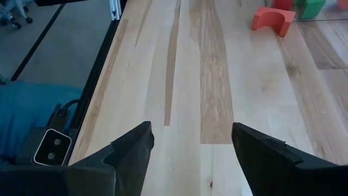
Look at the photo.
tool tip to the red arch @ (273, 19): 30.5 cm.
